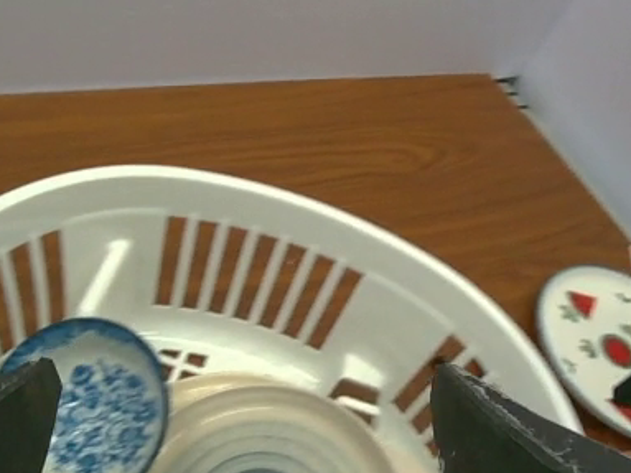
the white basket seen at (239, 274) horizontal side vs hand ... Left.
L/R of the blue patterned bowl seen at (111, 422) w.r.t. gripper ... Left.
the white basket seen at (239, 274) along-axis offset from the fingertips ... 243 millimetres.
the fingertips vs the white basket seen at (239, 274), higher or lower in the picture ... Lower.
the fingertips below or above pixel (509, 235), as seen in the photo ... Below.
